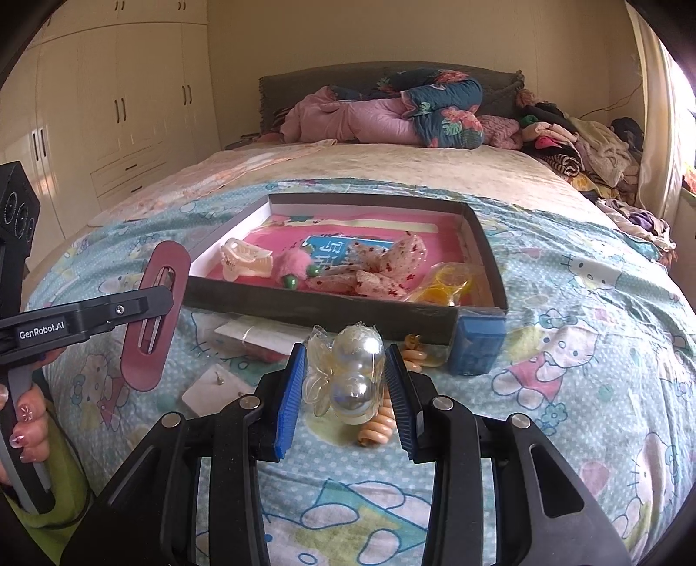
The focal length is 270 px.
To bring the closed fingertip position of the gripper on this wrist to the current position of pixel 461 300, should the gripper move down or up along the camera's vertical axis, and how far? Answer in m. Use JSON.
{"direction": "up", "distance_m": 0.024}

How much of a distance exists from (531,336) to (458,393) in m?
0.09

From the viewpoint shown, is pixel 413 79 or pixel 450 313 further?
pixel 413 79

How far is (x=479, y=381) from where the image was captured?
15.3cm

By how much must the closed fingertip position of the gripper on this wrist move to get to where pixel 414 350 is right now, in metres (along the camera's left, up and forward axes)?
(-0.043, -0.005, 0.033)

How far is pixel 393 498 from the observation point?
0.353 ft

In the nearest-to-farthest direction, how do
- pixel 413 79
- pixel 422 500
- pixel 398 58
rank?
pixel 422 500
pixel 413 79
pixel 398 58

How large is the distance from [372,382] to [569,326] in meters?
0.19

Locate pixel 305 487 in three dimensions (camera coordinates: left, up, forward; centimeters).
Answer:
(2.2, -11.0, 11.4)

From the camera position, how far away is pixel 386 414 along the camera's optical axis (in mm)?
138

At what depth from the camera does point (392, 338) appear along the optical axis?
0.631 feet

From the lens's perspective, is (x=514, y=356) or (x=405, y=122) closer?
(x=514, y=356)

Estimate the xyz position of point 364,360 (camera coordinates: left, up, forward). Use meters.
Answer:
(-0.008, -0.032, 0.110)

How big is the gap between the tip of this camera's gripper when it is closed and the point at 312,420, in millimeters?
55

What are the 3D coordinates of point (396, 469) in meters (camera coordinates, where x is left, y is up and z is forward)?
(-0.029, -0.102, 0.121)

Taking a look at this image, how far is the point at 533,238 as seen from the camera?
0.32m

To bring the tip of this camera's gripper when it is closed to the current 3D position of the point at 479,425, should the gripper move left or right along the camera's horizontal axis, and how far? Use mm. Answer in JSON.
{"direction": "right", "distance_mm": 42}

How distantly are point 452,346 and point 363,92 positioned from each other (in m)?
2.11

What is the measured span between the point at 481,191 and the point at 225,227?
512 mm

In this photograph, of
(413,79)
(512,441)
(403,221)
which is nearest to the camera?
(512,441)

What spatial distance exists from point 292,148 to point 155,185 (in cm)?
71.2

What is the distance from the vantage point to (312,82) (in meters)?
1.71

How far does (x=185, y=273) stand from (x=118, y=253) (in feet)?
1.28

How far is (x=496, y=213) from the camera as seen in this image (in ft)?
1.32

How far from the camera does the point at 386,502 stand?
106mm

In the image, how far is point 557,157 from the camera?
3.339 ft
